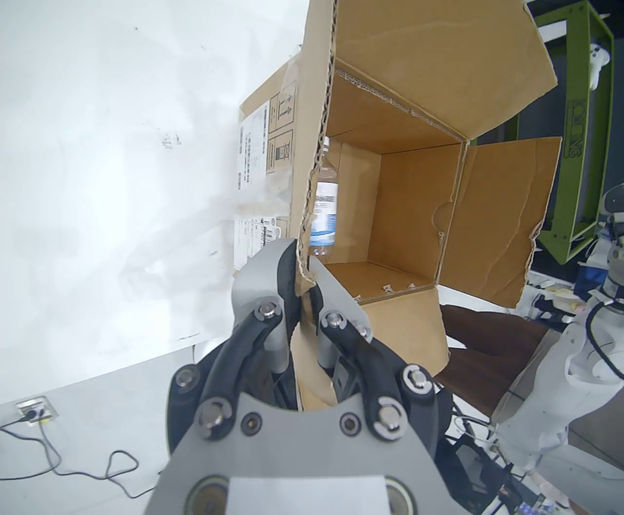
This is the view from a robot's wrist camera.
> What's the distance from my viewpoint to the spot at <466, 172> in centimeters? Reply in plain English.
Somewhere near 30.7 cm.
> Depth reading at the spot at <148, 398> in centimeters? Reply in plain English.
It's about 96.0 cm away.
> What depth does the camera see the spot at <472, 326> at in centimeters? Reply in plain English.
The depth is 91.4 cm.
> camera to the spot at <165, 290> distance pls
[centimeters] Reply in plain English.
That's 35.5 cm.
